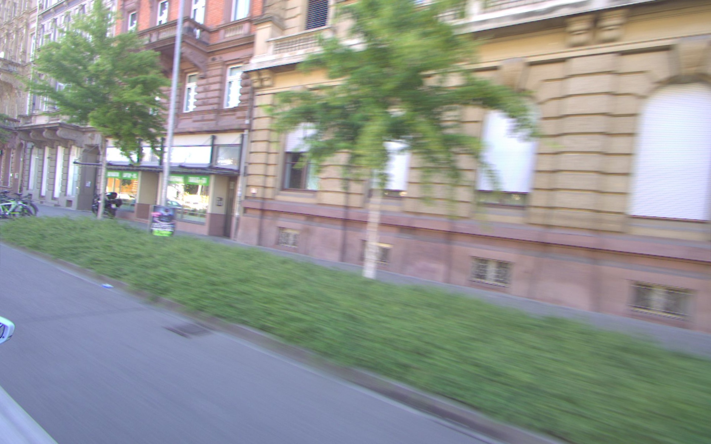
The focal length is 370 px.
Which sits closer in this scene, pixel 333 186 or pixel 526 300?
pixel 526 300

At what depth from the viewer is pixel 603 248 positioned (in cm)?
801

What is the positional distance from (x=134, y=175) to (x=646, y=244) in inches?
828

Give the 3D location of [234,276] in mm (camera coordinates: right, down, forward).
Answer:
(-1964, 684, 5857)

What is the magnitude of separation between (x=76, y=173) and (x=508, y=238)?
2640 cm

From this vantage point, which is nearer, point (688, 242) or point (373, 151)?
point (373, 151)

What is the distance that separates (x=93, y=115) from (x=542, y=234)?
1253 centimetres

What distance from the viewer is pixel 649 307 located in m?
7.71

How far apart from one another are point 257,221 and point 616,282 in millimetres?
10971

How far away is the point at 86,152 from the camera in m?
22.1

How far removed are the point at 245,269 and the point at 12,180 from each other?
33464 mm

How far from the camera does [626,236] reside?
788 cm

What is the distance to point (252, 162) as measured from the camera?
45.6 ft

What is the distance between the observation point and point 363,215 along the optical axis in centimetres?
1129

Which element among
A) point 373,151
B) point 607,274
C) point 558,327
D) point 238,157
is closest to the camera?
point 373,151

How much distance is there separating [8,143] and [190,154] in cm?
2294

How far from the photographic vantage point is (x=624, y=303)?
304 inches

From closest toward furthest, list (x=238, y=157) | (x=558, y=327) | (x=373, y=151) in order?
(x=373, y=151) → (x=558, y=327) → (x=238, y=157)

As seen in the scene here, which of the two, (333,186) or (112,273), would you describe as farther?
(333,186)

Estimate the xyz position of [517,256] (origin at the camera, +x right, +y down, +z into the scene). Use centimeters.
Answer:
(391, 57, 891)

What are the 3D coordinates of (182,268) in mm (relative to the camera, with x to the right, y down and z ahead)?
(-2902, 586, 6063)

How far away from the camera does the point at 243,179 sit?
14.4 metres

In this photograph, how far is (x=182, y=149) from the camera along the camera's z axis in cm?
1648
